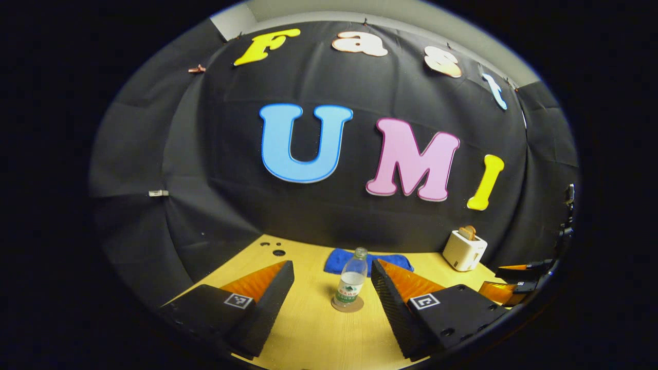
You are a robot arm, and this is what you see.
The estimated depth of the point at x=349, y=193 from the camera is 60.7 centimetres.
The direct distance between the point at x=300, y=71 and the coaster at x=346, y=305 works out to 94.2 centimetres.
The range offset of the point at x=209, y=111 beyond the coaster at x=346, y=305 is 19.2 centimetres.
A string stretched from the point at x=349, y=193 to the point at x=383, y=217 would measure 17.9 centimetres.
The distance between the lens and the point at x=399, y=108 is 51.2 centimetres.
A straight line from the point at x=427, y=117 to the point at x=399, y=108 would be 12.4 centimetres long.
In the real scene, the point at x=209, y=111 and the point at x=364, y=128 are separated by 71.1 centimetres, point to point.
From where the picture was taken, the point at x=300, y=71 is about 50.2 centimetres away.
